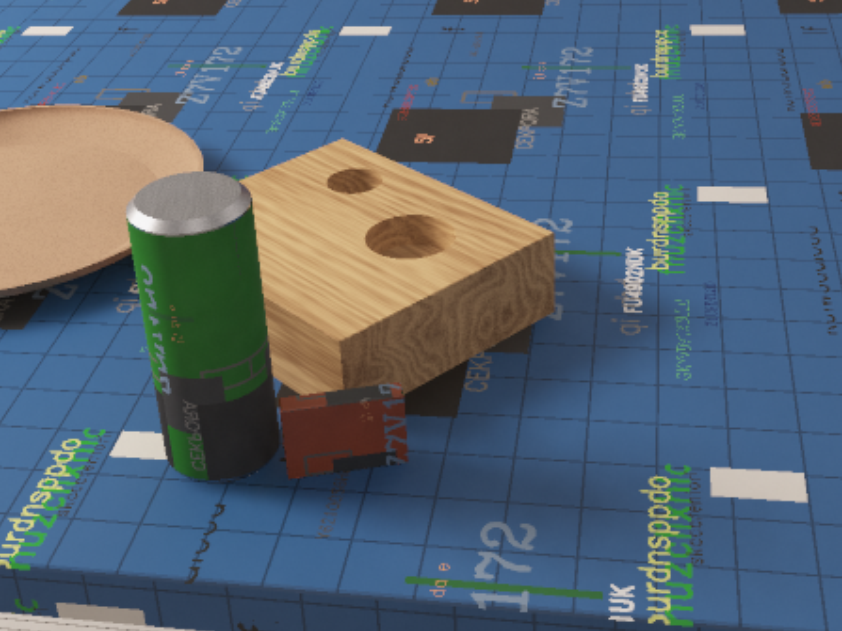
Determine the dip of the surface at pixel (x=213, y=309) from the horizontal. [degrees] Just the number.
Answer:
90
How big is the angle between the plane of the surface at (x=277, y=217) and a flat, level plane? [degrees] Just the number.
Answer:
0
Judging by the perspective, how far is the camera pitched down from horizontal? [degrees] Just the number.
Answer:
32
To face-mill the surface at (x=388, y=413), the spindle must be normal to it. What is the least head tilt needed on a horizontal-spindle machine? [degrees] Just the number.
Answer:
0
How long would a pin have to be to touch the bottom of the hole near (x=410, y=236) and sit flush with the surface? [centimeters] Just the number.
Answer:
2
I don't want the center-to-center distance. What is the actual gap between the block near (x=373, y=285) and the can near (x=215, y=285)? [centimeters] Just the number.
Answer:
3
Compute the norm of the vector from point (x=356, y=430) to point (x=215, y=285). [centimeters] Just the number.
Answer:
10
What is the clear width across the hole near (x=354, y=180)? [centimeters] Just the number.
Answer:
3
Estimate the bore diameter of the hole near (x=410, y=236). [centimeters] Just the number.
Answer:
5
